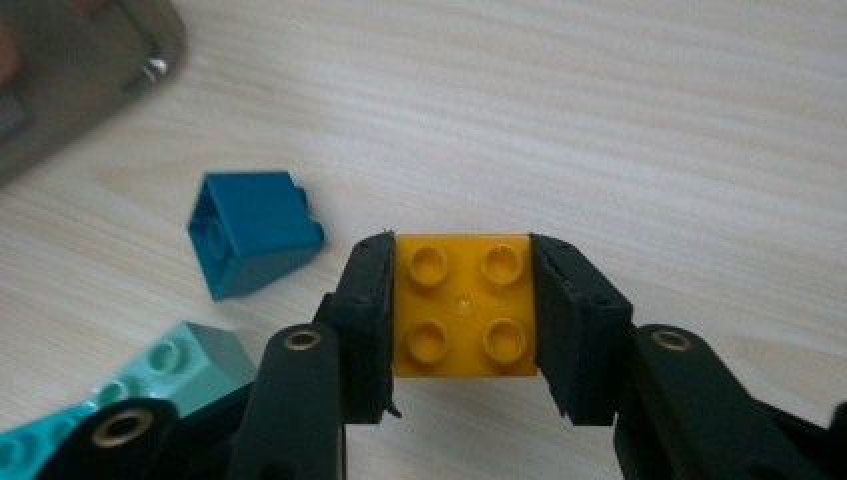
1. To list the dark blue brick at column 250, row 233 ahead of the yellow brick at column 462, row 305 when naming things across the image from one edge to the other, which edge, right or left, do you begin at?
left
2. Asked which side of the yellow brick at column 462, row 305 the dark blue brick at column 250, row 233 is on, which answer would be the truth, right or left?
left
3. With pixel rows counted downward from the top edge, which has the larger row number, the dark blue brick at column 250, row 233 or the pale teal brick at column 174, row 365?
the pale teal brick
